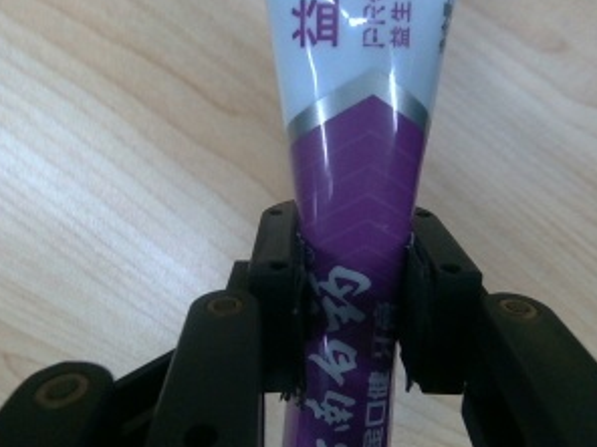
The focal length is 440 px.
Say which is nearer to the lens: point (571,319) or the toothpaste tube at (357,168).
The toothpaste tube at (357,168).

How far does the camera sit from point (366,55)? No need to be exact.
Around 0.07 meters.

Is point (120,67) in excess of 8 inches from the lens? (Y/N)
N.

